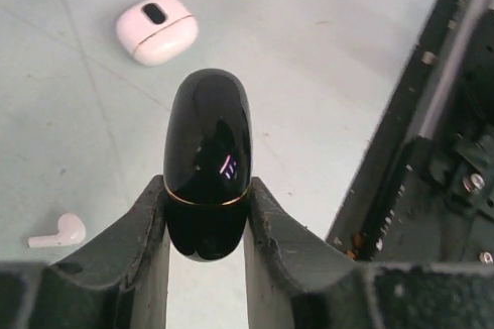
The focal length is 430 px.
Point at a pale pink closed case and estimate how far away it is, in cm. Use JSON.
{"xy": [156, 28], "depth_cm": 29.3}
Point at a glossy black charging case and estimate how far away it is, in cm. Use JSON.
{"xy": [207, 154], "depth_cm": 10.7}
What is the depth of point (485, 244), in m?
0.32
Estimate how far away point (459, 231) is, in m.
0.32
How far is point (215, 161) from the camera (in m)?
0.11
